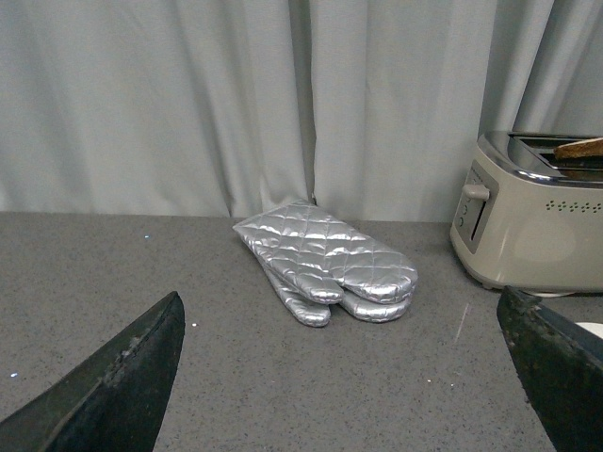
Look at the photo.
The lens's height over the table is 34.7 cm.
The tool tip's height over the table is 27.8 cm.
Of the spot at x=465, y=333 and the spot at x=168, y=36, the spot at x=465, y=333 is lower.
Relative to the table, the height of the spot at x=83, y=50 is 27.7 cm.
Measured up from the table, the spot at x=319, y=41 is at 29.8 cm.
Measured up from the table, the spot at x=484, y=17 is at 33.2 cm.
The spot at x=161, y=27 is 31.0 cm above the table.
